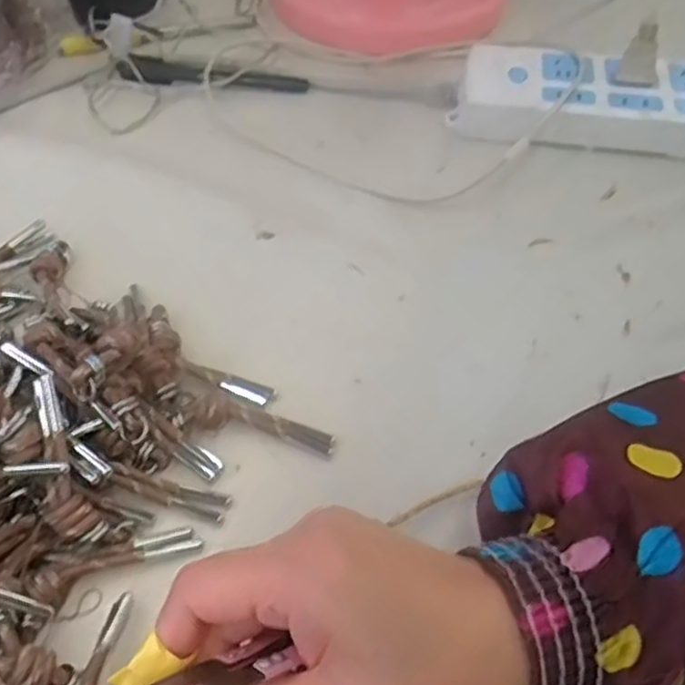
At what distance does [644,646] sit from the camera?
217 mm

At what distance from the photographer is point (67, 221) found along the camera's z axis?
42.7cm

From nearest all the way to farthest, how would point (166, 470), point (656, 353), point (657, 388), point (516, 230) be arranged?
point (657, 388), point (166, 470), point (656, 353), point (516, 230)

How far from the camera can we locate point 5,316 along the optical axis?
1.240 ft

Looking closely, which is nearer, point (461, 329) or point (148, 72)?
point (461, 329)

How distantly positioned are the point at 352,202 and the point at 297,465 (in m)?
0.186

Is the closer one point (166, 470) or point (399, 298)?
point (166, 470)

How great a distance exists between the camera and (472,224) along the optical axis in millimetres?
433

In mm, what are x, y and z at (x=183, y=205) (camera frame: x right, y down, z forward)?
(-97, -84, 443)

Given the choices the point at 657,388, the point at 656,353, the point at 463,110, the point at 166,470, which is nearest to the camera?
the point at 657,388

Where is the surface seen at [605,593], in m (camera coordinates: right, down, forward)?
(0.081, 0.078, 0.222)

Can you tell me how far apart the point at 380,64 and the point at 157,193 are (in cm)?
20.6

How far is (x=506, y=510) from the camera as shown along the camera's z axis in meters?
0.277

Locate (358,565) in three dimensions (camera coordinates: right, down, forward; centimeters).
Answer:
(0.5, 6.6, 21.1)

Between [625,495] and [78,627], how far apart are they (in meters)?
0.216

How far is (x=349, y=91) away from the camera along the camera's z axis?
52.7cm

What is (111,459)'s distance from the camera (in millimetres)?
319

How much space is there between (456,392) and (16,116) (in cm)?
34.3

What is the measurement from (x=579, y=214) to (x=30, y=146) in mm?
348

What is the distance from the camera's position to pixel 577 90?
18.76 inches

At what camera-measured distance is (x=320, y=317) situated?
1.293ft

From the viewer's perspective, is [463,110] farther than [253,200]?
Yes

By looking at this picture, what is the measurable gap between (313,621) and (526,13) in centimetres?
55.1
